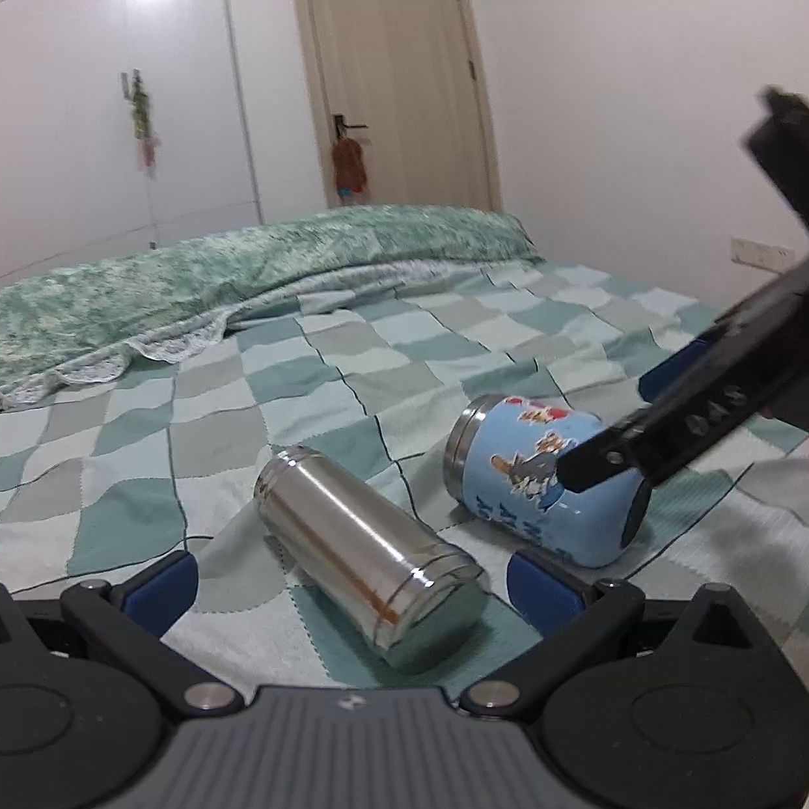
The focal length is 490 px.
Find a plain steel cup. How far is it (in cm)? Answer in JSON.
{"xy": [370, 560], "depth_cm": 21.1}
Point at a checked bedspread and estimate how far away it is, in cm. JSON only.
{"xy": [148, 430], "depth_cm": 49.3}
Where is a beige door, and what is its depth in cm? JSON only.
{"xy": [396, 98], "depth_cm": 178.6}
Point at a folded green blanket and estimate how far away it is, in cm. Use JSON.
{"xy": [174, 293], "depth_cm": 80.6}
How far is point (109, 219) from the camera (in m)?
1.59
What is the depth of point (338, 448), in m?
0.39
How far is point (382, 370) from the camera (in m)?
0.54
